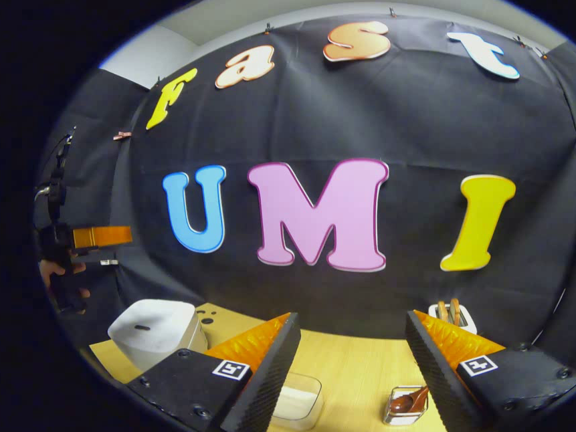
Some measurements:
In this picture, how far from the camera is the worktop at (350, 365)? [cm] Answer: 46.1 cm
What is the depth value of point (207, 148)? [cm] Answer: 62.9 cm
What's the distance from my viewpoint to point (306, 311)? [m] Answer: 0.638 m
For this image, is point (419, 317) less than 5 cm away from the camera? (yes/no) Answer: no
